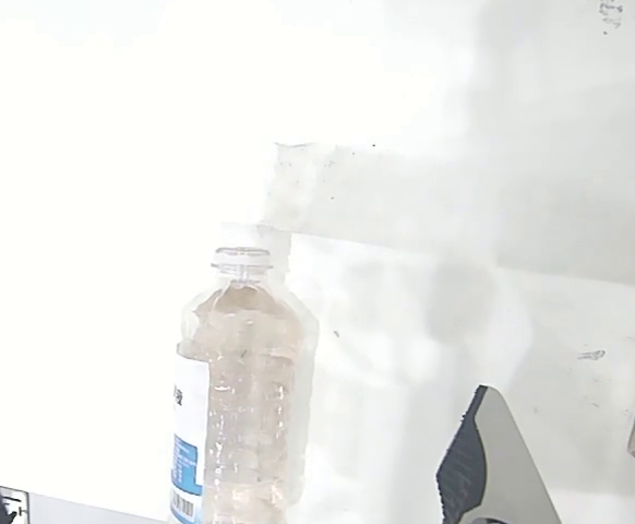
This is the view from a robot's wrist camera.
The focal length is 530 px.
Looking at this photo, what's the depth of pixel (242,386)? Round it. approx. 10 in
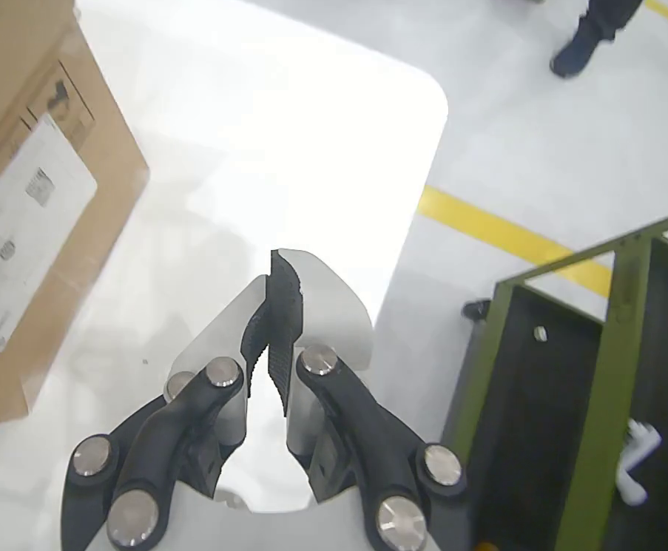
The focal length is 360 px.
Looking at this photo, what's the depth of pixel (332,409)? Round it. approx. 3 in
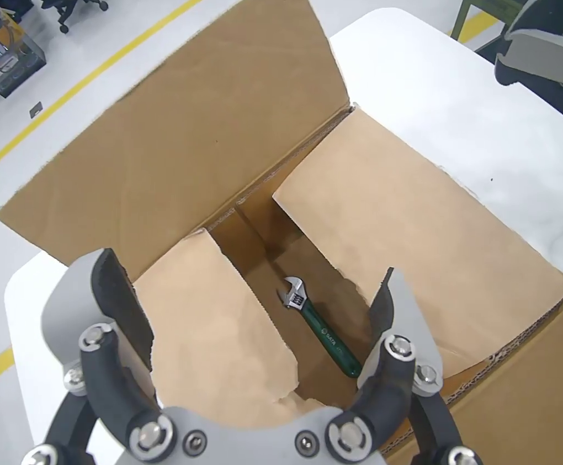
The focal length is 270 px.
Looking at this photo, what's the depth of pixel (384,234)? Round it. approx. 9 in
